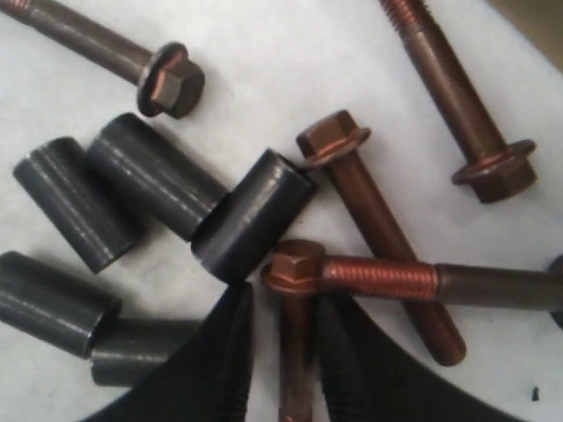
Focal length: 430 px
Question: For this image, determine the depth of the point at (66, 141).
Answer: Approx. 0.111 meters.

Question: The point at (451, 223) from the bolt at (296, 352), distance?
Answer: Approx. 0.054 meters.

Question: Please report the distance between the lens and the bolt at (296, 352).
Answer: Approx. 0.113 meters.

